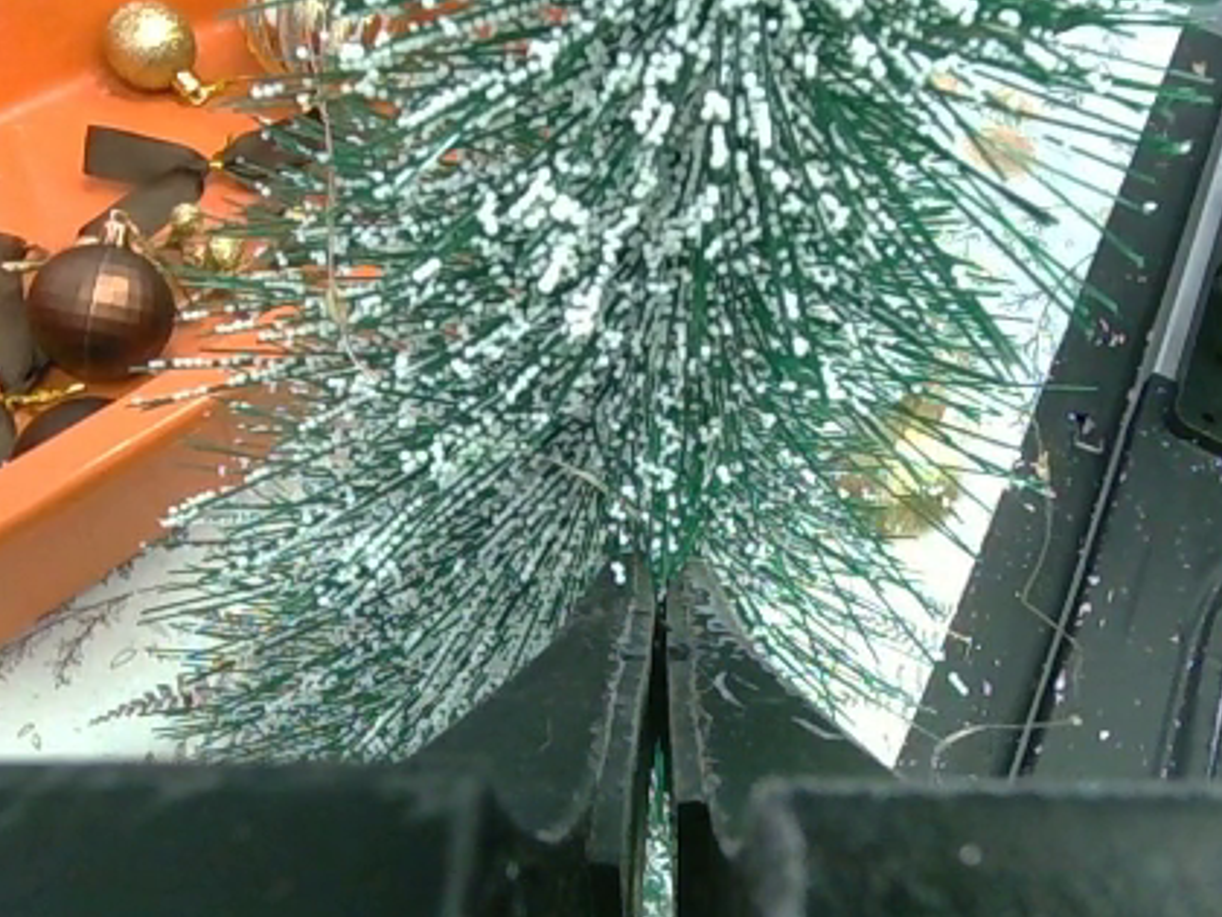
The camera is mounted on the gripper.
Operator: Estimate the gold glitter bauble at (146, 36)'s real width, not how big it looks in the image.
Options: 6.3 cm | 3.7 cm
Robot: 3.7 cm
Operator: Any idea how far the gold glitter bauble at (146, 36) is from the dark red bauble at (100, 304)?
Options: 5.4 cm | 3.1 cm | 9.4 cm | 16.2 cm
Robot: 16.2 cm
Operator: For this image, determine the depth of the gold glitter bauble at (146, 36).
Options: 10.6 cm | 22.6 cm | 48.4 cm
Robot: 48.4 cm
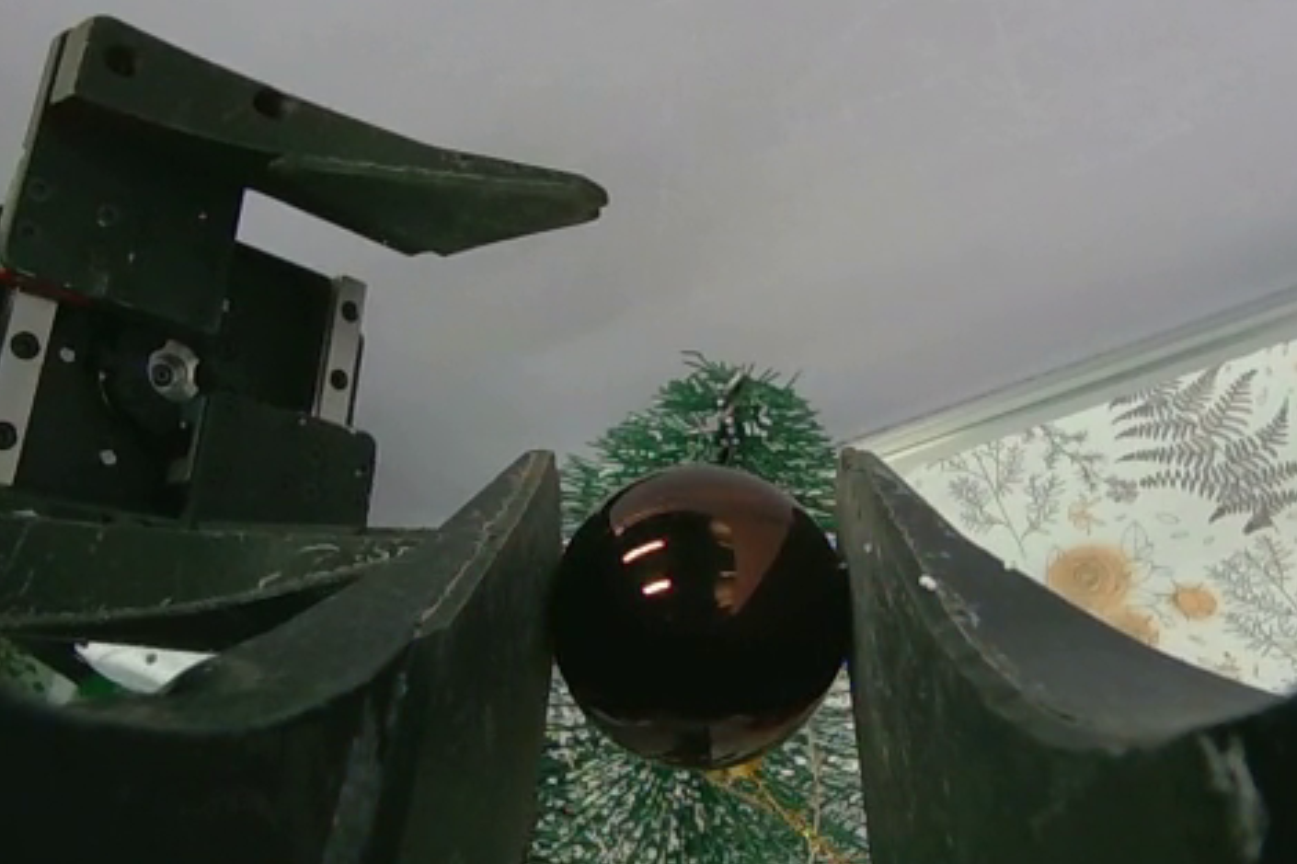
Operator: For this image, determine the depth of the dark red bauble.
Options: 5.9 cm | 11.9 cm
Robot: 11.9 cm
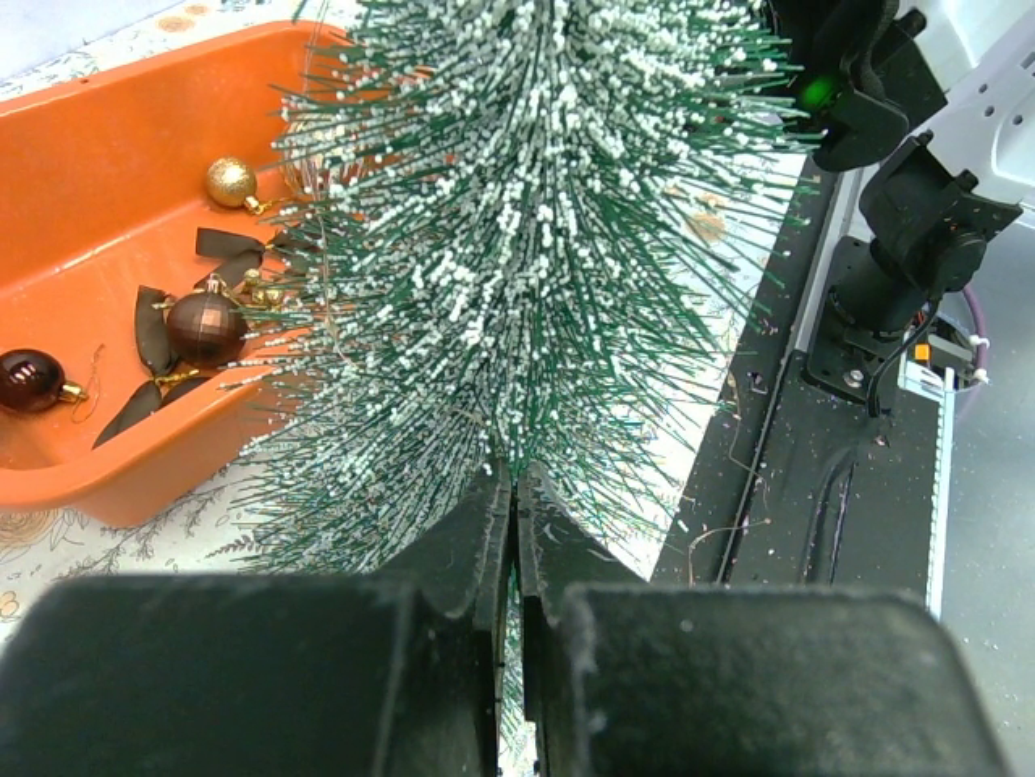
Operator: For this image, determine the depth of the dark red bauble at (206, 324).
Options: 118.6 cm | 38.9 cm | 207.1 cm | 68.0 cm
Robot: 38.9 cm
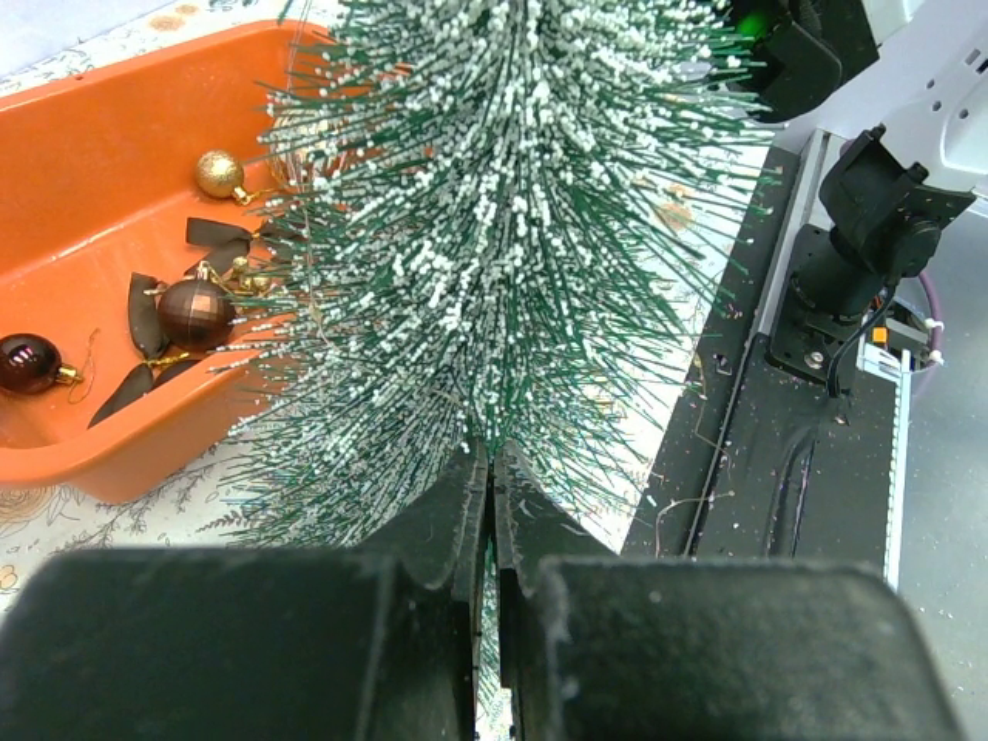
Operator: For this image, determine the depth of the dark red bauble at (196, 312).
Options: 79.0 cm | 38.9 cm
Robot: 38.9 cm
